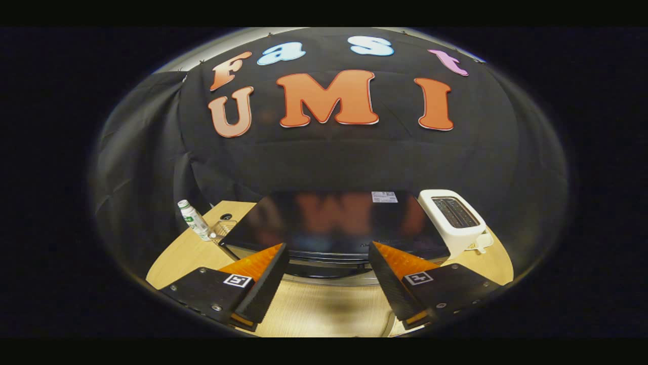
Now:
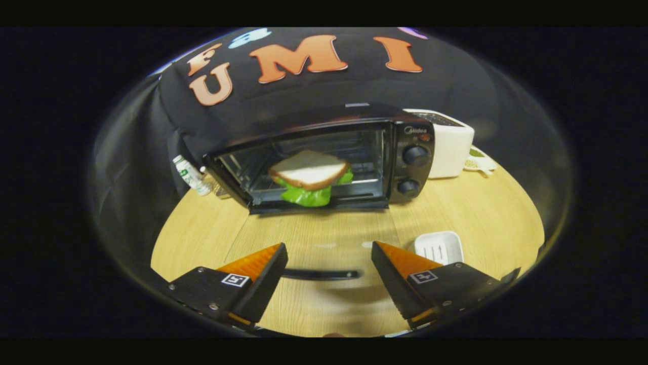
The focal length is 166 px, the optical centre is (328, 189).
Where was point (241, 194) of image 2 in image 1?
hidden
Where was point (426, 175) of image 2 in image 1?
hidden
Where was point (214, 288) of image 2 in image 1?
on the gripper
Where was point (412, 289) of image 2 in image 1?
on the gripper
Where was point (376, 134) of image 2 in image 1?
hidden
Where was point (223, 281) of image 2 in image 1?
on the gripper
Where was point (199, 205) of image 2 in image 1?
[200, 253]
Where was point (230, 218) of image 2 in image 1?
hidden
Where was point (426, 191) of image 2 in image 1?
hidden
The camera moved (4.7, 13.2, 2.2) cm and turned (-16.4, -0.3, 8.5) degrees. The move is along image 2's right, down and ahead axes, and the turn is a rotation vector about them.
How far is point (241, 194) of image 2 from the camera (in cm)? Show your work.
Match in image 1: hidden, so can't triangulate
Depth ≈ 31.6 cm
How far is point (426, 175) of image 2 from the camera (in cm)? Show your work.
Match in image 1: hidden, so can't triangulate
Depth ≈ 22.6 cm
